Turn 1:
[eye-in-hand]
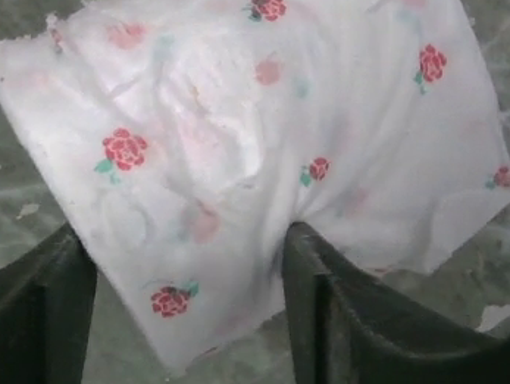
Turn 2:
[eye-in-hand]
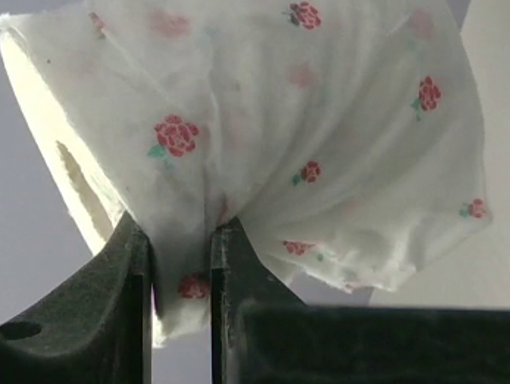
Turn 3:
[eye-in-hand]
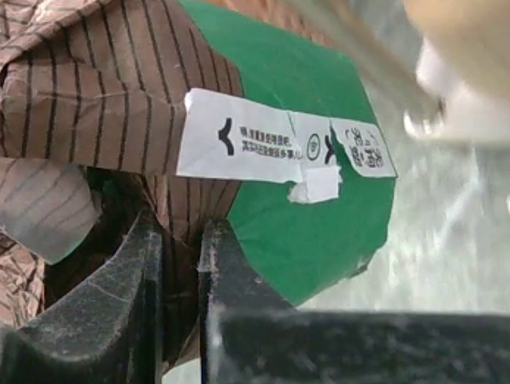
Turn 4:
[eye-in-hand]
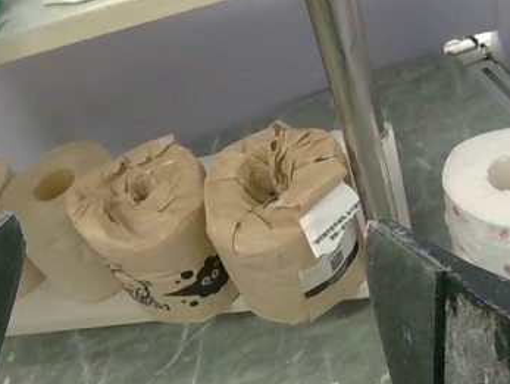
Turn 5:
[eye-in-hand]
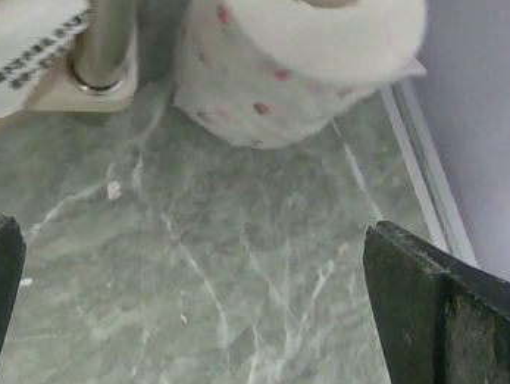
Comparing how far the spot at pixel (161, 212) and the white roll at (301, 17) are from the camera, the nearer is the white roll at (301, 17).
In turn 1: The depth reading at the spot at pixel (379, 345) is 7.0 centimetres.
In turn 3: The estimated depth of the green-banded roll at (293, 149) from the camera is 15.3 centimetres.
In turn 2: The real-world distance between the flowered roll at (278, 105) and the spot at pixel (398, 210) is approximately 5.3 centimetres.
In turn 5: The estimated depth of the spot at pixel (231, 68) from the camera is 28.1 centimetres.
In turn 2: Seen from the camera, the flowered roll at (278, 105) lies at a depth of 13.7 centimetres.
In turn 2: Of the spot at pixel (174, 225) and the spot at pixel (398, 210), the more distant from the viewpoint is the spot at pixel (398, 210).
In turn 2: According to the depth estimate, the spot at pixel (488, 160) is 33.5 centimetres from the camera.
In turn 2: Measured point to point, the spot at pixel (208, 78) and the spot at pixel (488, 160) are 24.9 centimetres apart.
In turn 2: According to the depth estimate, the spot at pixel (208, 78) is 13.2 centimetres from the camera.
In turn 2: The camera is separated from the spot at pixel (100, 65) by 13.0 centimetres.
